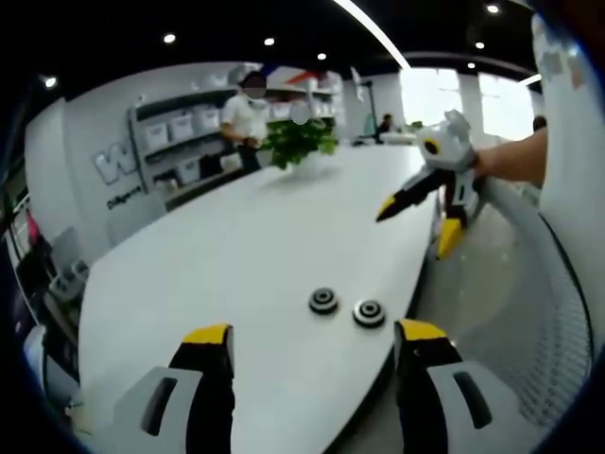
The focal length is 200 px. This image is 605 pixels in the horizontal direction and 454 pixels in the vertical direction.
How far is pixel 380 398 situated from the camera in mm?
152

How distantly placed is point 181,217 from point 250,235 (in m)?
0.529

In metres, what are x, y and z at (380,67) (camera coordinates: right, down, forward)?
(1.577, -3.639, 3.095)

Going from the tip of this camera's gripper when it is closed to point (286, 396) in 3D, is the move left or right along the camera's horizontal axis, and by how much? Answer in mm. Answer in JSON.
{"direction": "left", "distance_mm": 27}

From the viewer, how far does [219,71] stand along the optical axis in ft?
5.900

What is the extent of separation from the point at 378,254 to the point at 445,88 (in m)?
4.474

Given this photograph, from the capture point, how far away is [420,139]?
0.666ft

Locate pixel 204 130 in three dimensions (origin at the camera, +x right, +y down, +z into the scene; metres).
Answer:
(-1.141, -1.124, 1.792)

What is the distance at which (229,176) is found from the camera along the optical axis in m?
2.338

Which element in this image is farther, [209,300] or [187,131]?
[187,131]

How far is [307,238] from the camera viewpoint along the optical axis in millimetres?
445

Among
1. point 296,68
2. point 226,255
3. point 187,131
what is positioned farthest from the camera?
point 296,68

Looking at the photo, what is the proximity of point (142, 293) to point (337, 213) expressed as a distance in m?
0.553

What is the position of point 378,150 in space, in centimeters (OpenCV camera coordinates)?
(53.8, -63.5, 139.4)

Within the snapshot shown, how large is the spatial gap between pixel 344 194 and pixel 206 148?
7.482 ft

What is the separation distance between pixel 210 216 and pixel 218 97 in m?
2.117

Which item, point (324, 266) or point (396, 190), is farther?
point (396, 190)

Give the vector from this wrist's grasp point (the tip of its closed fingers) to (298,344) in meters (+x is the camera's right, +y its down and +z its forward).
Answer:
(-0.017, 0.082, 0.111)

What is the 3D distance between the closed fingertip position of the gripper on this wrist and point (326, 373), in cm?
12.3

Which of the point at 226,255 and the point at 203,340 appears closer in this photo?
the point at 203,340

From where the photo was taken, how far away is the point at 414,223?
1.383ft

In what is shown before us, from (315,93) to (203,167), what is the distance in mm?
2305

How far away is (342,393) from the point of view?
16.1 cm

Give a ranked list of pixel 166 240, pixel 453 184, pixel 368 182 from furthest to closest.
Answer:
pixel 368 182 → pixel 166 240 → pixel 453 184

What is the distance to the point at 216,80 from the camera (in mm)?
1749

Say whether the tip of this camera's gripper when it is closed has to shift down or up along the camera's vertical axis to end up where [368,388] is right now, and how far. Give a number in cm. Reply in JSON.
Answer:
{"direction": "down", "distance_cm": 10.5}

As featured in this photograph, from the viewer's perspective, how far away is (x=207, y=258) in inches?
17.45
